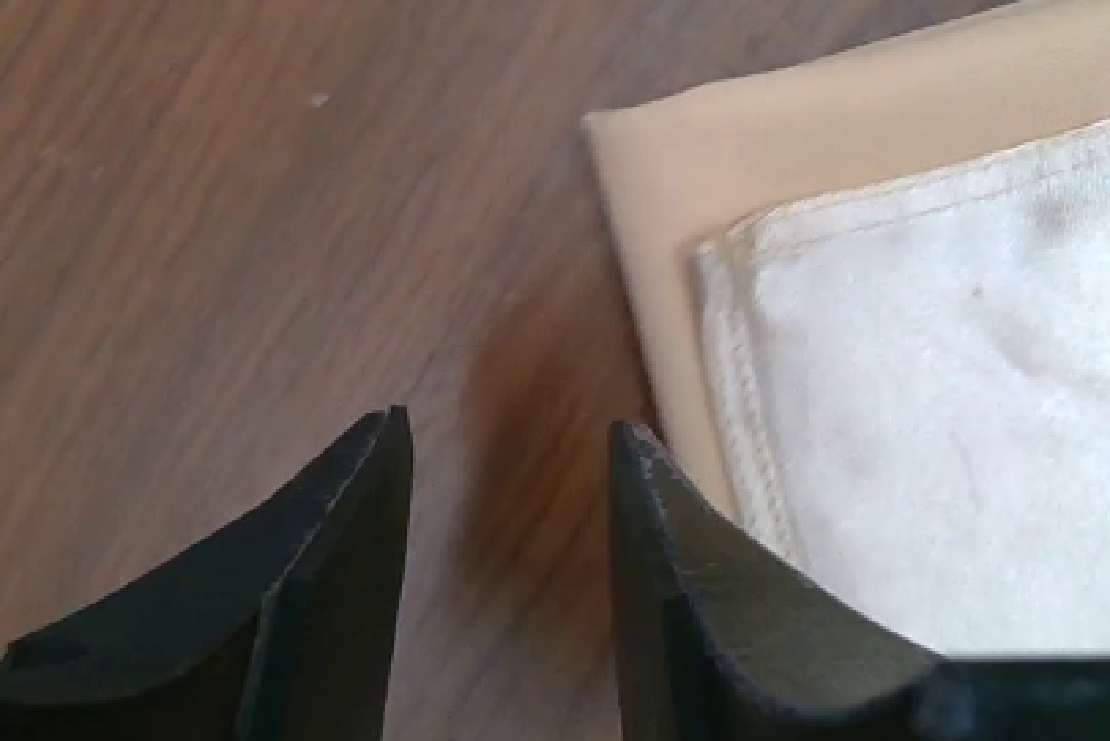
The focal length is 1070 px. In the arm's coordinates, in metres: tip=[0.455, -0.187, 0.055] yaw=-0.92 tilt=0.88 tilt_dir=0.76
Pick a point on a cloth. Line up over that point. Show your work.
Cloth: at (1078, 389)
Spot straight below the gripper: (542, 416)
Offset right in the picture ~ 0.090 m
Offset up in the picture ~ 0.006 m
Picture right, in the arm's axes = (cos(yaw), sin(yaw)) = (cos(-0.92), sin(-0.92)) = (0.606, -0.796)
Picture up, in the arm's axes = (-sin(yaw), cos(yaw)) = (0.796, 0.606)
Move = offset right * picture right + offset up * picture up = 0.090 * (0.606, -0.796) + 0.006 * (0.796, 0.606) = (0.059, -0.068) m
Target = tip + move = (0.455, -0.187) + (0.059, -0.068) = (0.514, -0.255) m
Distance to move = sqrt(0.059**2 + (-0.068)**2) = 0.090 m
Lined up before the move (within 0.02 m)? 0.090 >= 0.02, so no
